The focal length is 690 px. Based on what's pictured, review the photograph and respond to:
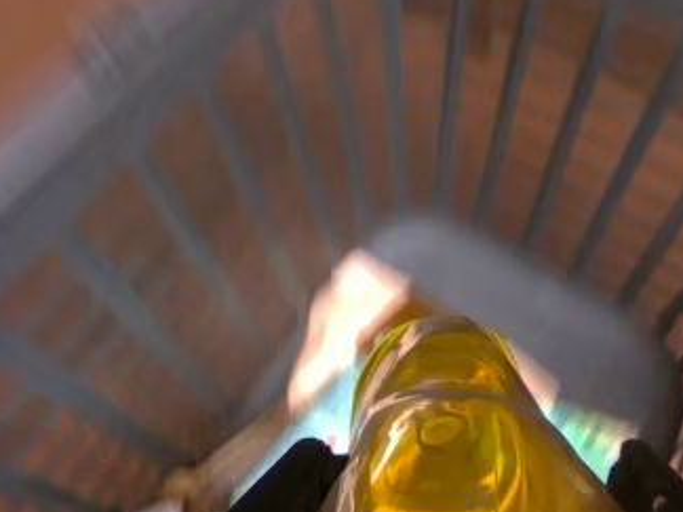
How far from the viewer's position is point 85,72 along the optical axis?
0.718ft

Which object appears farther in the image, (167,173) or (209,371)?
(209,371)

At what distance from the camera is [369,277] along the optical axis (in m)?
0.44

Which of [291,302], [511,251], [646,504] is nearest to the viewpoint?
[646,504]

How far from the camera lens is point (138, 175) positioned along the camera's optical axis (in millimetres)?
252

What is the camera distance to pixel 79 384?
0.924 feet

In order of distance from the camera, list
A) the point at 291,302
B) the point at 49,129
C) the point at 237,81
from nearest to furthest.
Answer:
the point at 49,129
the point at 237,81
the point at 291,302

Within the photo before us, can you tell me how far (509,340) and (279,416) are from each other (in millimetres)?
147

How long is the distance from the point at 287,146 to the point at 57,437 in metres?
0.15

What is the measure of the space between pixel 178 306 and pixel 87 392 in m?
0.05

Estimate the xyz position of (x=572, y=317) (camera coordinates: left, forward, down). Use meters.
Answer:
(-0.150, 0.430, 0.040)

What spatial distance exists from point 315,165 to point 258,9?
10.4 centimetres

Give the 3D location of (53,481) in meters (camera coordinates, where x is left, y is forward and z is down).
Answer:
(0.111, 0.297, 0.089)

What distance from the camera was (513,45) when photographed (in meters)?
0.31

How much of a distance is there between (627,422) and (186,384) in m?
0.25

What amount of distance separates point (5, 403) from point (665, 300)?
13.08 inches

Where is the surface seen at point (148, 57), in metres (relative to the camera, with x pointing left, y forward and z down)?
(0.060, 0.230, -0.063)

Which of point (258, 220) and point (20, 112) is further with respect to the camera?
point (258, 220)

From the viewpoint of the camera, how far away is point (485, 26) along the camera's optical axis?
314mm

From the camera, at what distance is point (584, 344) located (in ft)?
1.38

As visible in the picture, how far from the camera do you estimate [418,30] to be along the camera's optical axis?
0.33 m

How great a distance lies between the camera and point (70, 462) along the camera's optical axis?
0.987 ft
